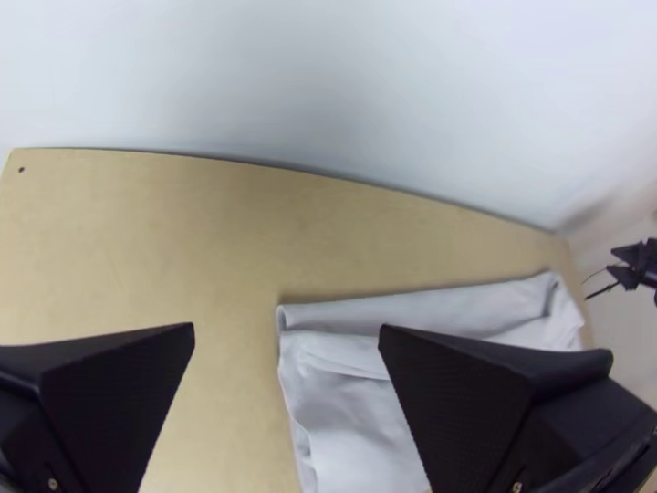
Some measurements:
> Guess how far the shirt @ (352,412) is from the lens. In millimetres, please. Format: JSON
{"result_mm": 246}
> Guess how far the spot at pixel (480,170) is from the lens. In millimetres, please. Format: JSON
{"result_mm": 437}
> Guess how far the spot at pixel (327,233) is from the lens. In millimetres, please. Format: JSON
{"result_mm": 311}
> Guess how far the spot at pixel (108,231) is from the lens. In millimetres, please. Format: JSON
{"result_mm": 206}
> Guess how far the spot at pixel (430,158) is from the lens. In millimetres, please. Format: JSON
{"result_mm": 387}
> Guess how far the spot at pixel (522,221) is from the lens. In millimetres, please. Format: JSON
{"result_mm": 669}
